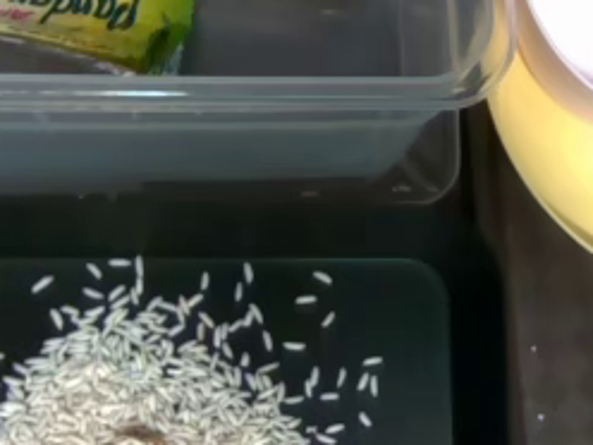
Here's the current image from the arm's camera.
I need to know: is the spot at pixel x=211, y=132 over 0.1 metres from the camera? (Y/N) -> Y
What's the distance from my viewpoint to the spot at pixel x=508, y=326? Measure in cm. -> It's roughly 23.5 centimetres from the lens.
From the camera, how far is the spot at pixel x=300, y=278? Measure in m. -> Estimated at 0.278 metres.
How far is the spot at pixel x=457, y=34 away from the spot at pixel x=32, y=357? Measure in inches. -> Estimated: 6.7 inches.
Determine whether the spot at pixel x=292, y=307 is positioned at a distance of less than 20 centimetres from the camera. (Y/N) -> N
